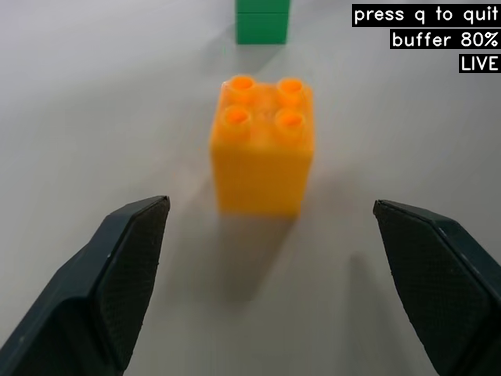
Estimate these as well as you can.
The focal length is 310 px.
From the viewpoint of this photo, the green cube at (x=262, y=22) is 18.8 cm away.
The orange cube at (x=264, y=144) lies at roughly 9.7 cm from the camera.
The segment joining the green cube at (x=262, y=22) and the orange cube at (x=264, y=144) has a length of 12.7 cm.
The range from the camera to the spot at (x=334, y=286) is 10.3 cm.
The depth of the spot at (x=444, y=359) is 6.6 cm.
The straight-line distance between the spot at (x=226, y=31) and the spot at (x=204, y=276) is 17.1 cm.
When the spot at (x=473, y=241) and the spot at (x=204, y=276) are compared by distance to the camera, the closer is the spot at (x=473, y=241).
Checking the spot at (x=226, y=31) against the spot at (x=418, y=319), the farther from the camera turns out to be the spot at (x=226, y=31).
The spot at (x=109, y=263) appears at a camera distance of 6.1 cm.
